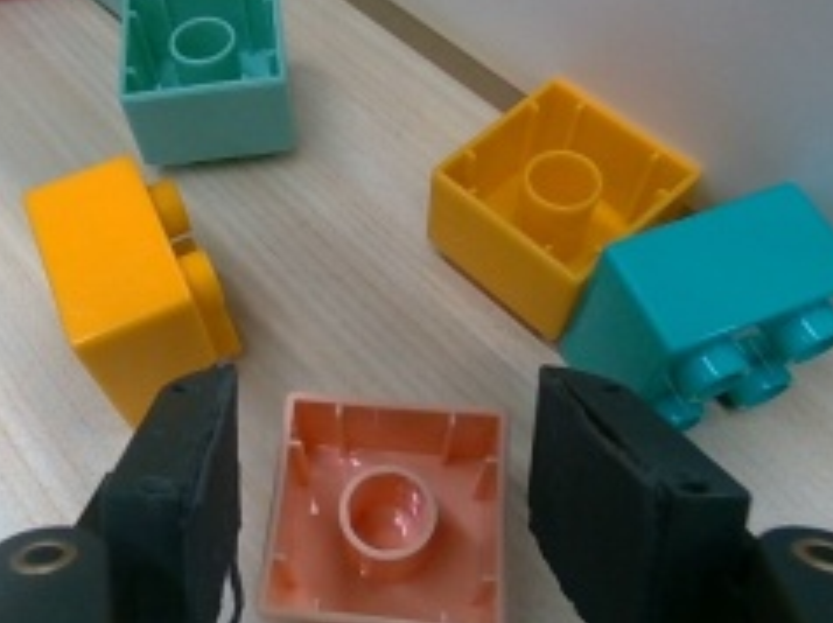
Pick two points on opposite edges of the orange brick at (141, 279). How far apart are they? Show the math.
True span: about 2.3 cm
Edges: (62, 316), (202, 252)
Apparent span = sqrt((202 - 62)^2 + (316 - 252)^2) = 154 px
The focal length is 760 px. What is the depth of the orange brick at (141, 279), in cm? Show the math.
Distance = focal length * true span / apparent span = 760 * 2.3 / 154 = 11.4 cm
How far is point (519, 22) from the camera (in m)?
0.137
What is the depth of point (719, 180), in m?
0.124
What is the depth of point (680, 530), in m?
0.069
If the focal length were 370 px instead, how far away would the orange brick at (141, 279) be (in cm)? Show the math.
Distance = focal length * true span / apparent span = 370 * 2.3 / 154 = 5.5 cm
